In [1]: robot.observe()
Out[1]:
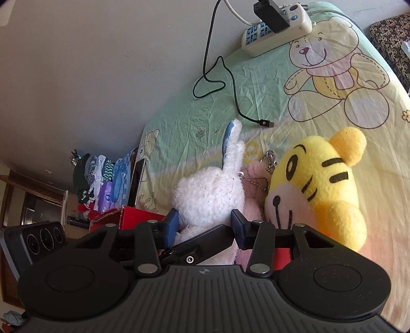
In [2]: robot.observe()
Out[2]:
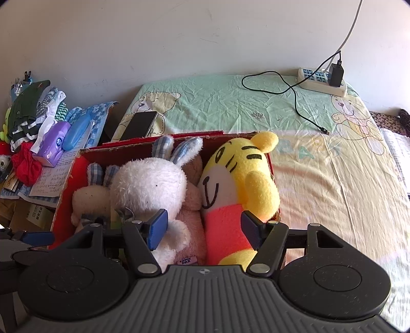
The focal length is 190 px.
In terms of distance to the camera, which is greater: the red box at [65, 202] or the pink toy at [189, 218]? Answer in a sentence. The red box is further away.
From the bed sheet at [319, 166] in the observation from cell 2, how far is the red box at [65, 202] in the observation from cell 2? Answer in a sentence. My estimate is 18.3 inches.
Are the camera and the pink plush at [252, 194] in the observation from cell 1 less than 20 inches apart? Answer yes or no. Yes.
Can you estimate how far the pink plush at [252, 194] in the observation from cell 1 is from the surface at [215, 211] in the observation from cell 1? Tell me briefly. Straight line: 3.3 inches.
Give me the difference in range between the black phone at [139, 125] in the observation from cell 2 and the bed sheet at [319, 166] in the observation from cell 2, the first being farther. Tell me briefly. Roughly 4.8 inches.
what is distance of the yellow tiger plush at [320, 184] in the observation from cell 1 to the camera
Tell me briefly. Estimated at 4.6 inches.
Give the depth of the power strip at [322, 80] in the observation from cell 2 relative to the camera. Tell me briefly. Depth: 18.6 inches.
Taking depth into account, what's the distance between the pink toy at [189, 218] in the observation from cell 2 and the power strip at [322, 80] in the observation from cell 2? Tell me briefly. 22.6 inches or so.
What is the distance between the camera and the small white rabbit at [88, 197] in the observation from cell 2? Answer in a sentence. It's about 9.0 inches away.
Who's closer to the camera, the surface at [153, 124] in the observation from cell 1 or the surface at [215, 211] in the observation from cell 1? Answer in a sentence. The surface at [215, 211] in the observation from cell 1 is in front.
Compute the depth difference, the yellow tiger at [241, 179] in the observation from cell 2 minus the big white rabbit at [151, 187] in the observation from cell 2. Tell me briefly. By about 1.0 inches.
